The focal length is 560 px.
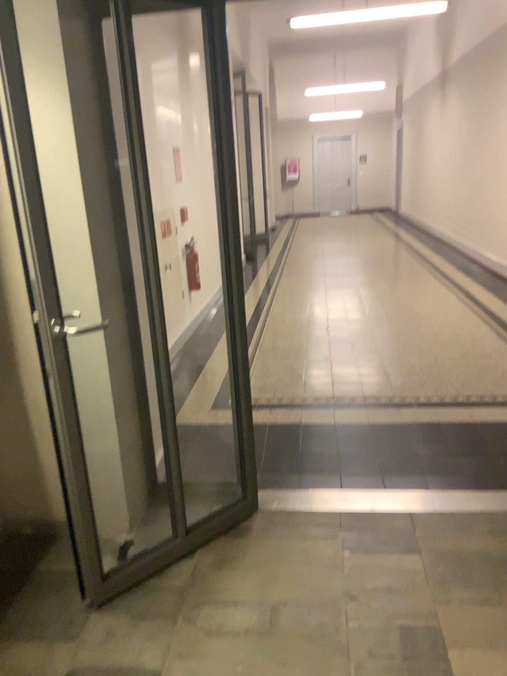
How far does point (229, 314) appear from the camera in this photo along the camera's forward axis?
2342 millimetres

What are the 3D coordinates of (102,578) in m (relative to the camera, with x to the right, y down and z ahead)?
(-0.54, 0.90, 2.02)

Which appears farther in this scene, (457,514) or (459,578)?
(457,514)

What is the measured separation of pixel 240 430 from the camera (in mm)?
2418

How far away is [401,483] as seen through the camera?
8.56ft

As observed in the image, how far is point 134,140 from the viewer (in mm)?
1835

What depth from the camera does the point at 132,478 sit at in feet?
7.97

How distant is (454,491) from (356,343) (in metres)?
2.08

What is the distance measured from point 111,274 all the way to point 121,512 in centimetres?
102

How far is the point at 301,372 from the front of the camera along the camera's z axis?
4.00 m

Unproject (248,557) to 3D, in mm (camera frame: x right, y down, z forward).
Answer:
(-16, 895, 2211)

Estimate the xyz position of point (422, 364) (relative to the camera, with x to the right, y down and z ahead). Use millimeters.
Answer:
(1269, 252, 4176)

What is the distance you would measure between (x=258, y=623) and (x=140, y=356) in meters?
1.05

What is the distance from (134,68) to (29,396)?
1.32m

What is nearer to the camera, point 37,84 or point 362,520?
point 37,84

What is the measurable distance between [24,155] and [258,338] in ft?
10.2

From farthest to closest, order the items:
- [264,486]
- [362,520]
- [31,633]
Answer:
[264,486] → [362,520] → [31,633]

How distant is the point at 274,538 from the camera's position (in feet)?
7.59

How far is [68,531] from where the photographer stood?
2.03 m

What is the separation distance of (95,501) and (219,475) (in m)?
0.57

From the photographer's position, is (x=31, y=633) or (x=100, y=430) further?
(x=100, y=430)

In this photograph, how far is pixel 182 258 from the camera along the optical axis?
207 centimetres

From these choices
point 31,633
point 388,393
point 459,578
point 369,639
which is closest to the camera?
point 369,639
